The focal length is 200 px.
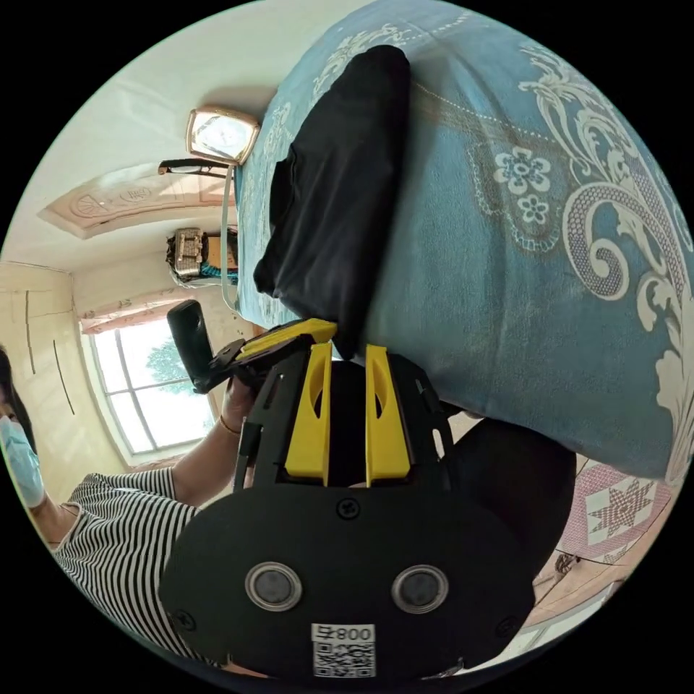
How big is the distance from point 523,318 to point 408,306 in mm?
82

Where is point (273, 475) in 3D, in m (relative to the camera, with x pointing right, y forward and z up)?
(-0.025, 0.056, -0.040)

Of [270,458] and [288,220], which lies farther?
[288,220]

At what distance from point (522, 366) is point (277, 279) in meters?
0.353

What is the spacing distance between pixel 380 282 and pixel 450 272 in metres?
0.066

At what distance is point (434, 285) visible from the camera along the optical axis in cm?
12.8

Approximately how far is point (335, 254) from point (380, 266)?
64mm

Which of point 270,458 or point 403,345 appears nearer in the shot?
point 270,458

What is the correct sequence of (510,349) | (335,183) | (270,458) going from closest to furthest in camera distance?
(270,458) → (510,349) → (335,183)

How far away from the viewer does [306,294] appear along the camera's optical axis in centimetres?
26.5

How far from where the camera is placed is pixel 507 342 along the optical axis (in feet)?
0.301

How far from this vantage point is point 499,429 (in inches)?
4.15

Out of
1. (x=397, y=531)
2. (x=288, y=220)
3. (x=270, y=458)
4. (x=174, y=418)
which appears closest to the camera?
(x=397, y=531)

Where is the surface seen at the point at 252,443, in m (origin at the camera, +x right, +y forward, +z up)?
(-0.037, 0.067, -0.034)

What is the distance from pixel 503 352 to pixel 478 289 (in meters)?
0.039

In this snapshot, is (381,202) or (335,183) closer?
(381,202)

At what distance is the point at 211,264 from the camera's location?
1.868 m

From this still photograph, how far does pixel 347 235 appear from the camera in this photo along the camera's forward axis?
0.595 feet

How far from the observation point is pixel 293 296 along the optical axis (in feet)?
0.956

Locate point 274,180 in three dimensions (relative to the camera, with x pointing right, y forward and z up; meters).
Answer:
(-0.137, 0.274, 0.313)

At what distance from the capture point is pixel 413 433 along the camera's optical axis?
7.1cm

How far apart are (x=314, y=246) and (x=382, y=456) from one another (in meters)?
0.257

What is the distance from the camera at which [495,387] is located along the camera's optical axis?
0.331 feet
